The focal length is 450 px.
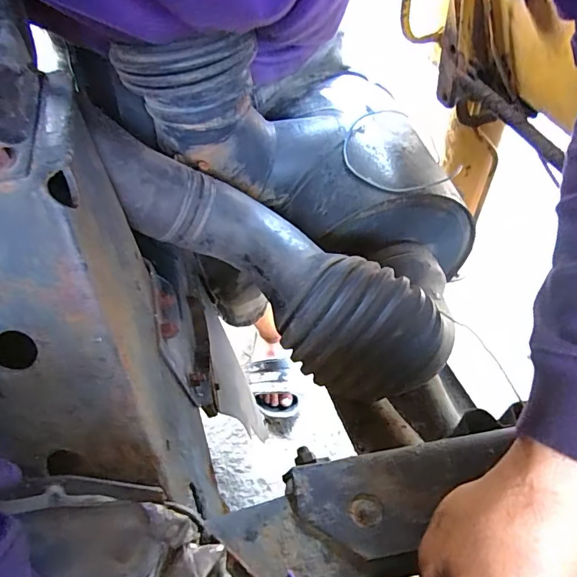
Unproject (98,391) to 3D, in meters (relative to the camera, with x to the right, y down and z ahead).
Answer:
(-0.115, 0.062, 0.271)

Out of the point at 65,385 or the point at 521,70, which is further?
the point at 521,70

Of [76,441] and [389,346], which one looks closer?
[76,441]

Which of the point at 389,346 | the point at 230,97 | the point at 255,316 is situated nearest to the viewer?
the point at 389,346

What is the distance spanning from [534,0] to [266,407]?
0.826 metres

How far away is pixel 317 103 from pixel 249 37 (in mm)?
178

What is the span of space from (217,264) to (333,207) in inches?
10.97

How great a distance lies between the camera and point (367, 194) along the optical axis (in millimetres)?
478

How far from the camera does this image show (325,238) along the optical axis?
49.0 cm

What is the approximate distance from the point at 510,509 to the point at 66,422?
24.8cm

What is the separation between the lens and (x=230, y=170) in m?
0.497

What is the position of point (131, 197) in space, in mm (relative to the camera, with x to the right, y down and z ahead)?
(-136, -79, 390)

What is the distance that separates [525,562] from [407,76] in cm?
60.8

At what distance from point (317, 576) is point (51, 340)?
223 millimetres

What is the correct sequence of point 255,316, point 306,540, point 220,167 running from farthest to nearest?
1. point 255,316
2. point 220,167
3. point 306,540

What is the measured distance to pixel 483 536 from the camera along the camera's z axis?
21.4cm

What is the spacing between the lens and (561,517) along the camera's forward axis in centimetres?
20.4

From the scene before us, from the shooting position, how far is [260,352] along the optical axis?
3.584ft

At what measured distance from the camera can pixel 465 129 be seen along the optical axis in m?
0.644

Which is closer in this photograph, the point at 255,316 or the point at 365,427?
the point at 365,427

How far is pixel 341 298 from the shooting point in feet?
1.320

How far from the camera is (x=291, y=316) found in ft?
1.355

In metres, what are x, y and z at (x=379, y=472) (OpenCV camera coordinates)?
(0.066, 0.134, 0.327)
